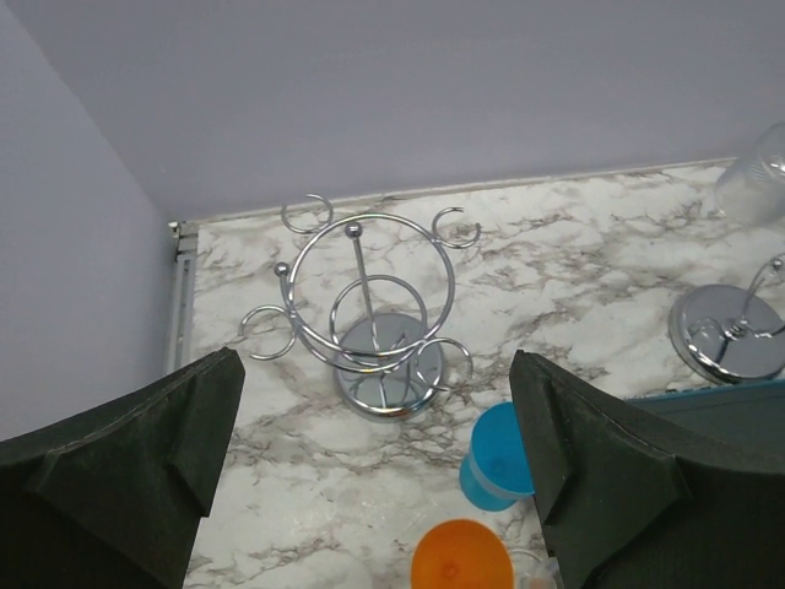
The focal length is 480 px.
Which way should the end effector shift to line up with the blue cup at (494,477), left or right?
right

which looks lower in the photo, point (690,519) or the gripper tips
point (690,519)

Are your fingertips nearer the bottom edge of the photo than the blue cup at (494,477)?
no

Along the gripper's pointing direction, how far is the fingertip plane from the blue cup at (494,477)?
around 6.9 centimeters

